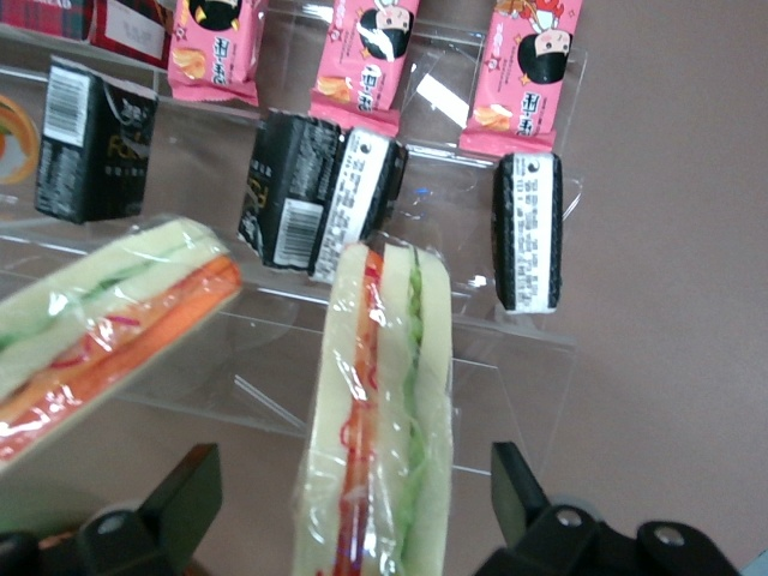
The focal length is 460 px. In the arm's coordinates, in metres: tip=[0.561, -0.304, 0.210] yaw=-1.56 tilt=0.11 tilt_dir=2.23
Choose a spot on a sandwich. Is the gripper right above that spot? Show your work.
Sandwich: pixel (378, 420)
Where the gripper would land: (361, 444)
Error right in the picture ≈ 0.005 m
Error up in the picture ≈ 0.005 m
Picture right, in the arm's axes = (cos(yaw), sin(yaw)) = (cos(-1.56), sin(-1.56)) = (0.011, -1.000)
Picture up, in the arm's axes = (-sin(yaw), cos(yaw)) = (1.000, 0.011)
Move = error right · picture right + error up · picture up = 0.005 · (0.011, -1.000) + 0.005 · (1.000, 0.011) = (0.005, -0.005) m
Target = tip + move = (0.561, -0.304) + (0.005, -0.005) = (0.566, -0.309) m
Distance to move = √(0.005² + (-0.005)²) = 0.007 m
Lined up (within 0.02 m)? 0.007 < 0.02, so yes
